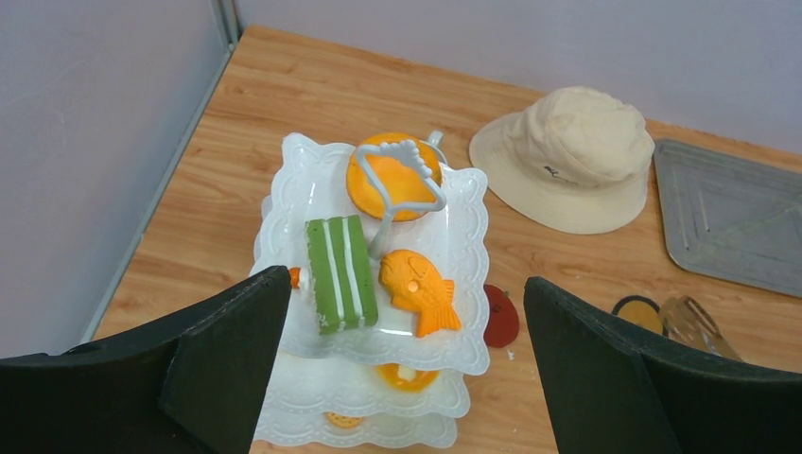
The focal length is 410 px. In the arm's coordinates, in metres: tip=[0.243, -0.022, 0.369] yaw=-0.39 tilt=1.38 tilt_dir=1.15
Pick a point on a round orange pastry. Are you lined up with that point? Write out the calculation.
Round orange pastry: at (410, 380)
Where the gripper would land if it went straight down: (379, 346)
Gap right in the picture: about 0.035 m
Gap up in the picture: about -0.002 m
Picture right, in the arm's axes = (cos(yaw), sin(yaw)) = (cos(-0.39), sin(-0.39)) = (0.925, -0.380)
Picture up, in the arm's axes = (-sin(yaw), cos(yaw)) = (0.380, 0.925)
Move = gap right * picture right + gap up * picture up = 0.035 * (0.925, -0.380) + (-0.002) * (0.380, 0.925) = (0.032, -0.015) m
Goal = tip + move = (0.243, -0.022) + (0.032, -0.015) = (0.275, -0.037) m
Distance to move = sqrt(0.032^2 + (-0.015)^2) = 0.035 m
Lined up (within 0.02 m)? 0.035 >= 0.02, so no
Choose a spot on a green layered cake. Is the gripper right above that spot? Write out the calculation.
Green layered cake: at (335, 236)
Where the gripper would land if it went straight down: (379, 346)
Gap right in the picture: about -0.032 m
Gap up in the picture: about 0.056 m
Picture right, in the arm's axes = (cos(yaw), sin(yaw)) = (cos(-0.39), sin(-0.39)) = (0.925, -0.380)
Picture up, in the arm's axes = (-sin(yaw), cos(yaw)) = (0.380, 0.925)
Move = gap right * picture right + gap up * picture up = -0.032 * (0.925, -0.380) + 0.056 * (0.380, 0.925) = (-0.008, 0.064) m
Goal = tip + move = (0.243, -0.022) + (-0.008, 0.064) = (0.235, 0.042) m
Distance to move = sqrt((-0.008)^2 + 0.064^2) = 0.064 m
Lined up (within 0.02 m)? 0.064 >= 0.02, so no
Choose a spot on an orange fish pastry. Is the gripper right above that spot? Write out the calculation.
Orange fish pastry: at (422, 292)
Where the gripper would land if it went straight down: (379, 346)
Gap right in the picture: about 0.023 m
Gap up in the picture: about 0.031 m
Picture right, in the arm's axes = (cos(yaw), sin(yaw)) = (cos(-0.39), sin(-0.39)) = (0.925, -0.380)
Picture up, in the arm's axes = (-sin(yaw), cos(yaw)) = (0.380, 0.925)
Move = gap right * picture right + gap up * picture up = 0.023 * (0.925, -0.380) + 0.031 * (0.380, 0.925) = (0.033, 0.020) m
Goal = tip + move = (0.243, -0.022) + (0.033, 0.020) = (0.276, -0.002) m
Distance to move = sqrt(0.033^2 + 0.020^2) = 0.039 m
Lined up (within 0.02 m)? 0.039 >= 0.02, so no
